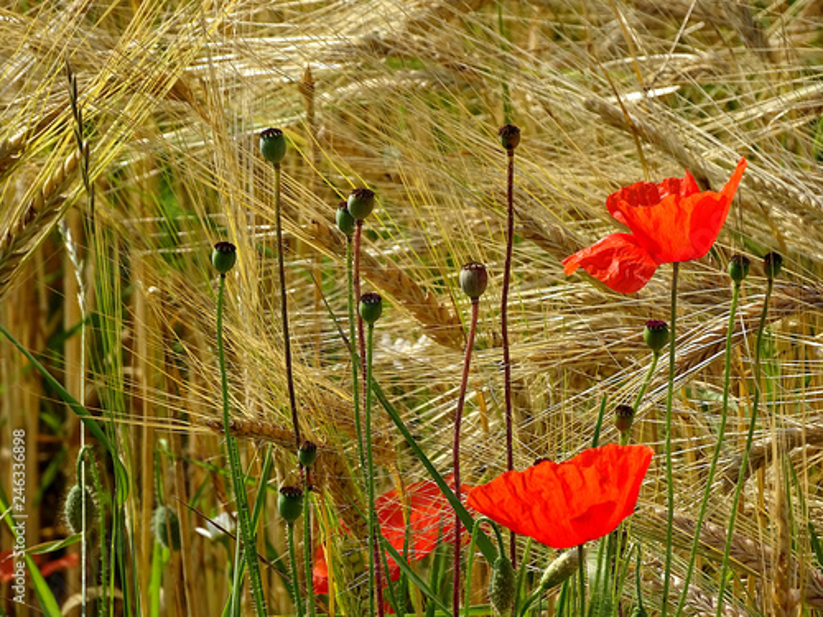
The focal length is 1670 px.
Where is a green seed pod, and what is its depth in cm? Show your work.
Location: (78, 509)
Edges: (79, 486), (79, 532)
Size in the image = 532 − 486 = 46 px
Physical size ≈ 1.7 cm
Distance from the camera = focal length × physical size / size in the image = 1670 × 1.7 / 46 = 61.7 cm
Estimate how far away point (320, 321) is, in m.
0.794
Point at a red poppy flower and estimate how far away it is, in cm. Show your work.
Location: (655, 229)
Edges: (567, 275), (744, 168)
Size in the image = √((744 − 567)² + (275 − 168)²) = 207 px
Physical size ≈ 6.7 cm
Distance from the camera = focal length × physical size / size in the image = 1670 × 6.7 / 207 = 54.1 cm
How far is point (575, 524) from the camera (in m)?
0.476
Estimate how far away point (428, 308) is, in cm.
71.0
